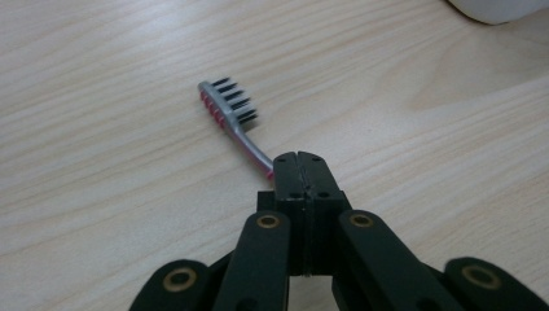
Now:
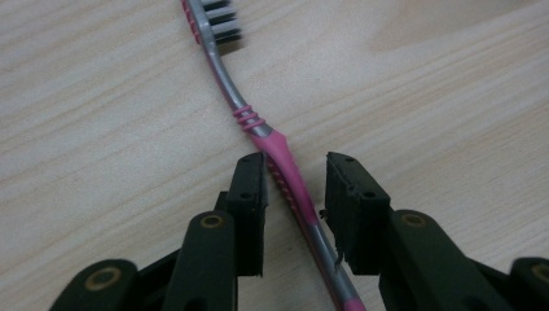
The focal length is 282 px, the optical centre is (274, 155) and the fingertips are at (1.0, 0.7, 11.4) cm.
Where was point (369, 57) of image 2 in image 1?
[410, 114]
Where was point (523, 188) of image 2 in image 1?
out of view
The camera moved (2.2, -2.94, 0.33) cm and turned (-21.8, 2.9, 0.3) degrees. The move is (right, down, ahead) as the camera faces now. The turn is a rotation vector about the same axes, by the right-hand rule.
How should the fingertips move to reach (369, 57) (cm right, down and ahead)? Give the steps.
Match in image 1: (410, 114)
Lens distortion: small
Without the rotation = (410, 114) rotated by (21.8, -2.9, -0.3) degrees = (410, -6)
Parallax in y = -6 − 57 = -63 px
Pixels from centre = -6 − 155 = -161 px
Depth = (focal length × move down − pixels from centre × move ahead) / parallax = (282 × (-2.94) − (-161) × 0.33) / (-63) = (-829.08 − (-53.13)) / (-63) = -775.95 / (-63) = 12.3 cm
Right of the camera = (x − centre x) × depth / focal length = (369 − 274) × 12.3 / 282 = 4.1 cm
Down from the camera = (y − centre y) × depth / focal length = (57 − 155) × 12.3 / 282 = -4.3 cm
Offset = (right, down, depth) − fingertips = (4.1, -4.3, 12.3) − (1.0, 0.7, 11.4) = (3.1, -5.0, 0.9) cm
Between the fingers? no
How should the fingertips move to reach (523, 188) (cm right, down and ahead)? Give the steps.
Match in image 1: out of view, so can't triangulate
Depth ≈ 12.5 cm
Right of the camera ≈ 11.2 cm
Down from the camera ≈ 1.5 cm
Offset = (right, down, depth) − fingertips = (11.2, 1.5, 12.5) − (1.0, 0.7, 11.4) = (10.2, 0.8, 1.1) cm
Between the fingers? no
